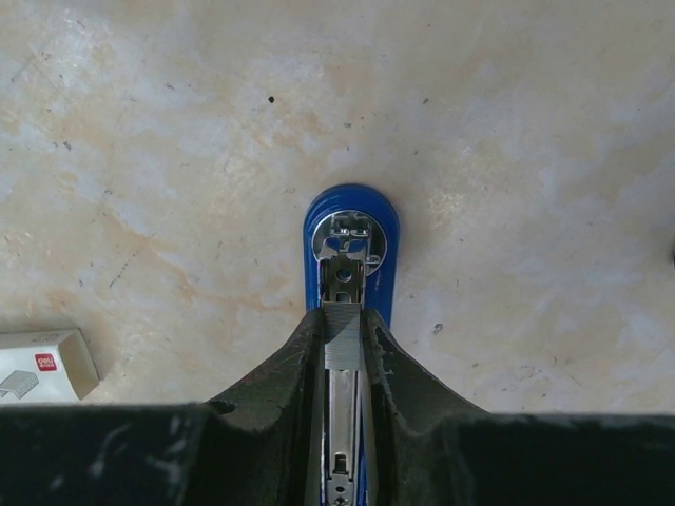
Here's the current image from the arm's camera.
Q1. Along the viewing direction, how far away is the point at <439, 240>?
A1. approx. 17.9 cm

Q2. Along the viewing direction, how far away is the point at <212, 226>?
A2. approx. 18.7 cm

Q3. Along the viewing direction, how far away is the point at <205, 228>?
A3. approx. 18.8 cm

